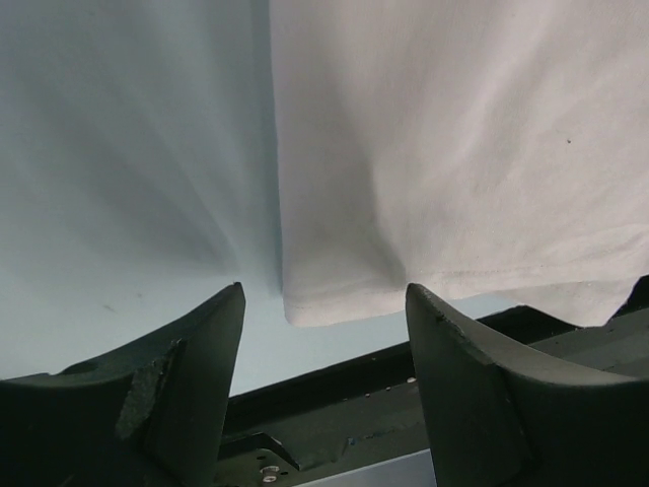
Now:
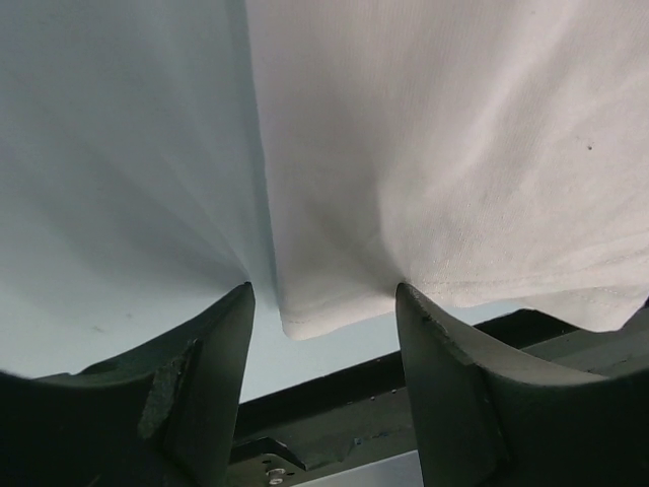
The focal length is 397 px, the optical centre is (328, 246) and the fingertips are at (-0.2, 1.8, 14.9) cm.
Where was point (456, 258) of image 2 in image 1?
[451, 247]
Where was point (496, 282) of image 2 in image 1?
[488, 272]
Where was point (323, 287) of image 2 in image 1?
[323, 273]
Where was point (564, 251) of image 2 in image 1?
[550, 241]
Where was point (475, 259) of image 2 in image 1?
[468, 248]
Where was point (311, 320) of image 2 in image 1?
[313, 307]
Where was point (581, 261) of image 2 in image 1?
[566, 253]
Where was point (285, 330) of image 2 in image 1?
[287, 315]
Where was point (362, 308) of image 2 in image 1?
[359, 305]
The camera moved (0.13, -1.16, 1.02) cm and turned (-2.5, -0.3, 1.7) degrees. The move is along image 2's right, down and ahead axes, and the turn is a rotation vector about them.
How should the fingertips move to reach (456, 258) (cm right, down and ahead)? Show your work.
Same point in image 1: (451, 247)
Lens distortion: small
Corrected for the turn = (451, 247) rotated by (2.5, 0.3, -1.7) degrees = (453, 226)
Disparity in y = 226 − 258 = -32 px
Pixels from centre = 226 − 246 = -20 px
Depth = (focal length × move down − pixels from centre × move ahead) / disparity = (397 × (-1.16) − (-20) × 1.02) / (-32) = (-460.52 − (-20.4)) / (-32) = -440.12 / (-32) = 13.8 cm
Right of the camera = (x − centre x) × depth / focal length = (456 − 328) × 13.8 / 397 = 4.4 cm
Down from the camera = (y − centre y) × depth / focal length = (258 − 246) × 13.8 / 397 = 0.4 cm
Offset = (right, down, depth) − fingertips = (4.4, 0.4, 13.8) − (-0.2, 1.8, 14.9) = (4.6, -1.4, -1.1) cm
If I closed now, would that point be between the fingertips? maybe
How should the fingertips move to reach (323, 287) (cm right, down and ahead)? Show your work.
Same point in image 1: (323, 273)
Lens distortion: small
Corrected for the turn = (323, 273) rotated by (2.5, 0.3, -1.7) degrees = (326, 256)
Disparity in y = 256 − 287 = -31 px
Pixels from centre = 256 − 246 = 10 px
Depth = (focal length × move down − pixels from centre × move ahead) / disparity = (397 × (-1.16) − 10 × 1.02) / (-31) = (-460.52 − 10.2) / (-31) = -470.72 / (-31) = 15.2 cm
Right of the camera = (x − centre x) × depth / focal length = (323 − 328) × 15.2 / 397 = -0.2 cm
Down from the camera = (y − centre y) × depth / focal length = (287 − 246) × 15.2 / 397 = 1.6 cm
Offset = (right, down, depth) − fingertips = (-0.2, 1.6, 15.2) − (-0.2, 1.8, 14.9) = (0.0, -0.2, 0.3) cm
If I closed now, would that point be between the fingertips? yes
